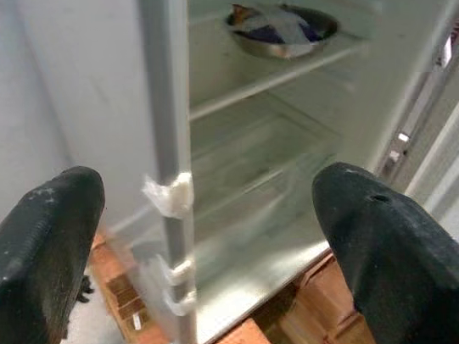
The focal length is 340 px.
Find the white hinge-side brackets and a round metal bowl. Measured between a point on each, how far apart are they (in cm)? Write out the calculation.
White hinge-side brackets: at (168, 194), depth ≈ 29.2 cm
Round metal bowl: at (281, 30), depth ≈ 46.1 cm
Difference in the image plane ≈ 25.3 cm
Depth difference = 46.1 - 29.2 = 16.9 cm
Total distance = √(difference in the image plane² + depth difference²) = √(25.3² + 16.9²) = 30.4 cm
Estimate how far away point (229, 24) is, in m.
0.489
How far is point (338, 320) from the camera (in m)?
0.681
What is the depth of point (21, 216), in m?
0.067
